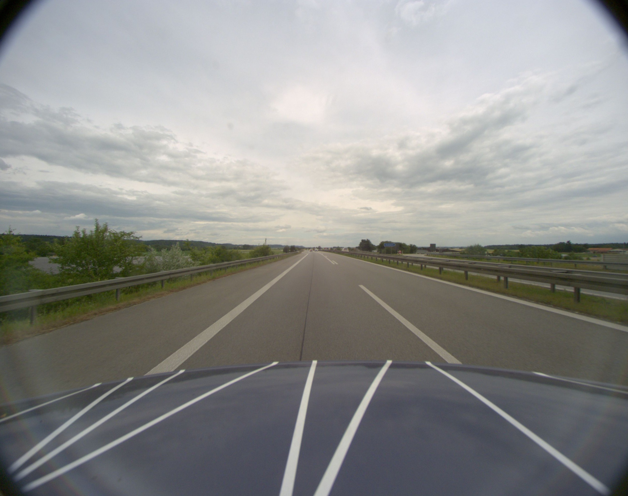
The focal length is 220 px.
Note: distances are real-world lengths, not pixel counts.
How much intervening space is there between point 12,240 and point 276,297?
11037 millimetres

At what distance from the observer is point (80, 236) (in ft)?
32.7

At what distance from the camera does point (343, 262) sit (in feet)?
78.4

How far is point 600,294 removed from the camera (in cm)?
474

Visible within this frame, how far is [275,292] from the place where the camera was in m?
8.36

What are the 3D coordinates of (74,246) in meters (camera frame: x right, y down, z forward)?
(-10.83, -0.16, 9.95)

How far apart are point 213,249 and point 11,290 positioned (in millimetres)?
15790

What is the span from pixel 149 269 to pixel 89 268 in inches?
146

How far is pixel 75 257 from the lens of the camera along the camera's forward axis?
10055mm

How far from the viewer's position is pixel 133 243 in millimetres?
11782

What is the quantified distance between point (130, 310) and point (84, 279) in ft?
20.9

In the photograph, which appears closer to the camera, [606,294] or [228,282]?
[606,294]

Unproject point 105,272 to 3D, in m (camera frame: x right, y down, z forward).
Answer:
(-9.96, 1.06, 10.46)

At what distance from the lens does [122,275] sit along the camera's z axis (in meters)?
11.0

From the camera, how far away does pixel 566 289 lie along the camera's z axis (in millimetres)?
5363

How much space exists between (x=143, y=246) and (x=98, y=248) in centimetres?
210

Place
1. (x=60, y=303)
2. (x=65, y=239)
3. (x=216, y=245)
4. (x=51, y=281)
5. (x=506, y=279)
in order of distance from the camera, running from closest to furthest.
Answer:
(x=60, y=303) < (x=506, y=279) < (x=51, y=281) < (x=65, y=239) < (x=216, y=245)

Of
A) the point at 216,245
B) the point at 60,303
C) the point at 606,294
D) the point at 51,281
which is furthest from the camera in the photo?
the point at 216,245

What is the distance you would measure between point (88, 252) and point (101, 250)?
44cm

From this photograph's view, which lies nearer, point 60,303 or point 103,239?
point 60,303

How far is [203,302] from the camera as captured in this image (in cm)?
709

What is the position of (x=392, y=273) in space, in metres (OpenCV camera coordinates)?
(4.84, 1.43, 13.85)

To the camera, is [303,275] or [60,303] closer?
[60,303]
